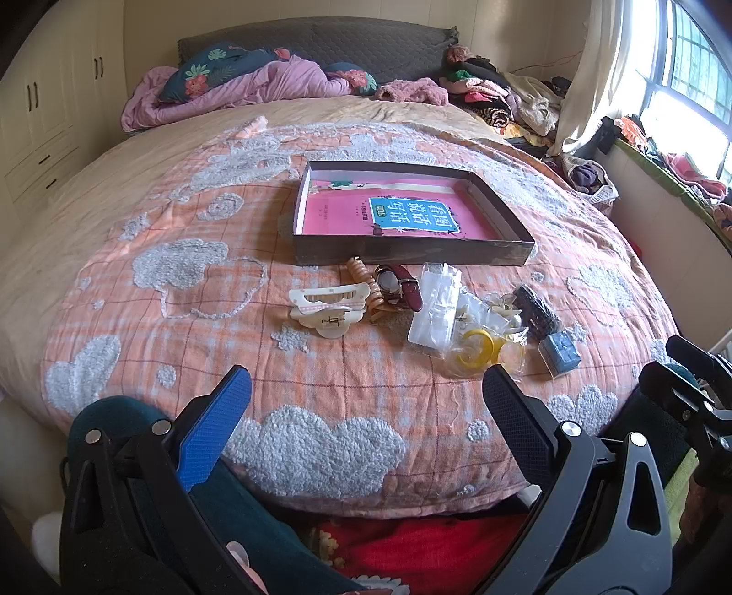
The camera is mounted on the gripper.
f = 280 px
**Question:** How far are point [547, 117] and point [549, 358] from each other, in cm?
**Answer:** Around 181 cm, point to point.

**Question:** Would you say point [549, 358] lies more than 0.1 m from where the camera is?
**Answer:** Yep

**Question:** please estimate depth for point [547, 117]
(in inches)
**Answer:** Depth: 49 in.

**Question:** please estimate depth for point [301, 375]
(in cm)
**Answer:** Its depth is about 22 cm.

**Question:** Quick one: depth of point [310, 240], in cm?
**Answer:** Close to 28 cm.

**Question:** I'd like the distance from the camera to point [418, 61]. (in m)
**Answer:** The camera is 1.52 m from point [418, 61].

